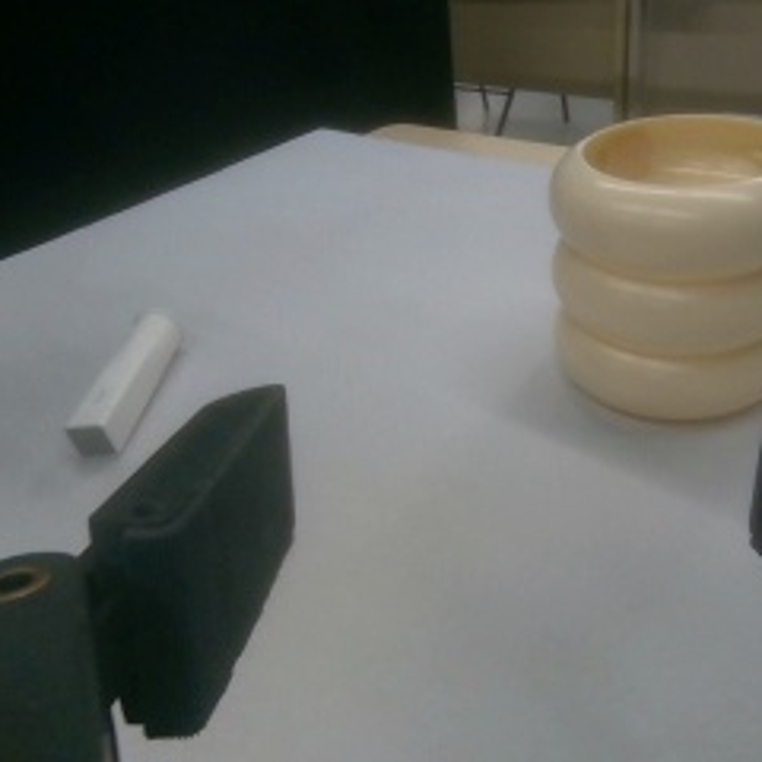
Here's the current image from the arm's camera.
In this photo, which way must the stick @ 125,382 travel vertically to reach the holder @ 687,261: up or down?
Up
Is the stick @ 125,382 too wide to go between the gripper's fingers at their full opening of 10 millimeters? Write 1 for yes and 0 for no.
1
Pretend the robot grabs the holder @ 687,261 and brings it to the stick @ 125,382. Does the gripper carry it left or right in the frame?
Left
